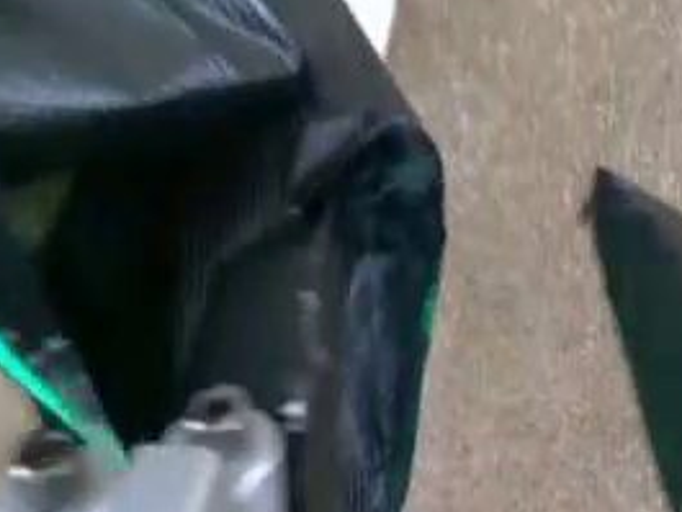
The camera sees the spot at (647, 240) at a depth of 0.117 meters.
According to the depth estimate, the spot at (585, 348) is 0.353 meters from the camera.
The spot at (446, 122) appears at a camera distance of 0.382 meters.
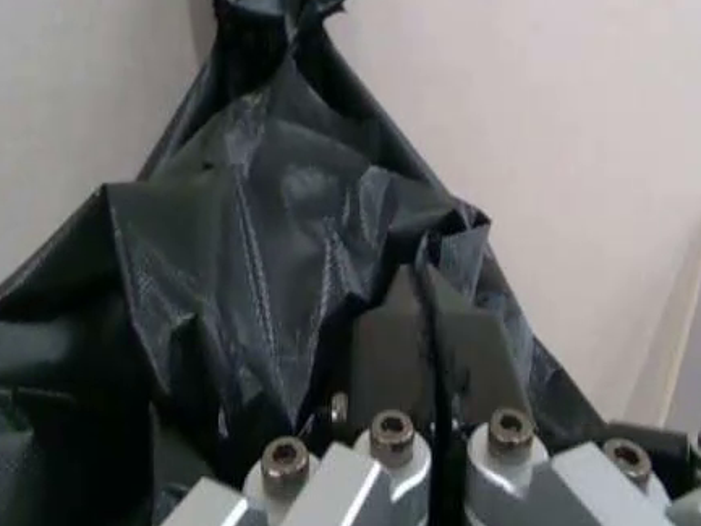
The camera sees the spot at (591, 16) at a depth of 0.443 meters.
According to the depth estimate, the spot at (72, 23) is 0.249 meters from the camera.
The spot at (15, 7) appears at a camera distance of 0.237 meters.
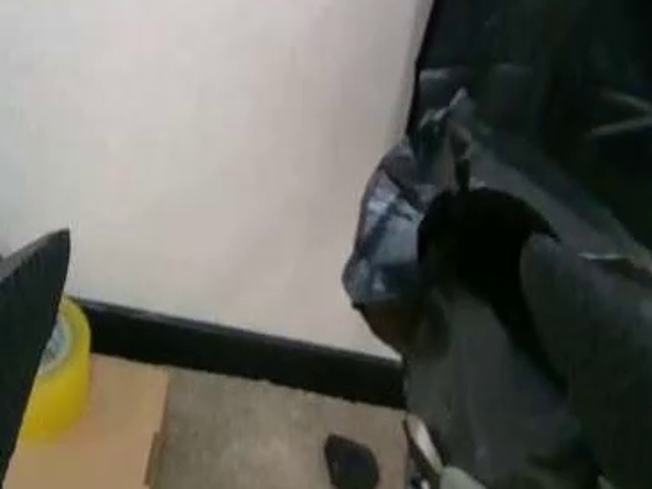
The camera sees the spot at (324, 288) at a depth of 0.658 meters.
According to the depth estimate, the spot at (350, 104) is 0.585 meters from the camera.
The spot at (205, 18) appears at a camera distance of 0.540 meters.
